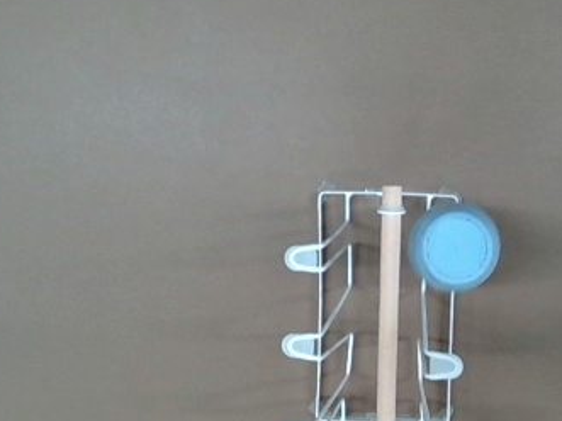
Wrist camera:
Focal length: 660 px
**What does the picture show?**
A blue cup hangs upside down on a white wire rack with a wooden bar, against a plain brown surface.

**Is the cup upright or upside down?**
Upside down.

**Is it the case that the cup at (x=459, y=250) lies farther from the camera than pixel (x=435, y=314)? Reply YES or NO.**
NO

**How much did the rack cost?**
Can't tell from the photo.

